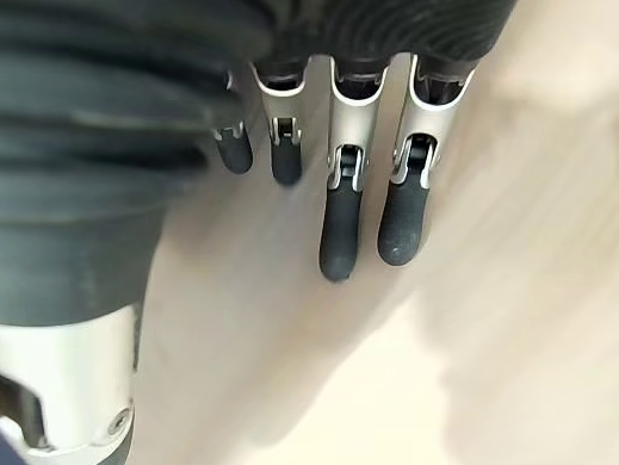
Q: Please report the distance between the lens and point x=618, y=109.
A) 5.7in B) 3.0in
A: A
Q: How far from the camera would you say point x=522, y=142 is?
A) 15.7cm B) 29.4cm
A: A
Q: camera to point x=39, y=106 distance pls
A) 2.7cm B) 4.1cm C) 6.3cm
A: B
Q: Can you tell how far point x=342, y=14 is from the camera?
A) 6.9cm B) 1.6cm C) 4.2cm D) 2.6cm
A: A
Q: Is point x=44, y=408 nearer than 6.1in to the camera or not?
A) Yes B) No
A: A
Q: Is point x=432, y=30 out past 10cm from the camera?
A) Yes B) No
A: B
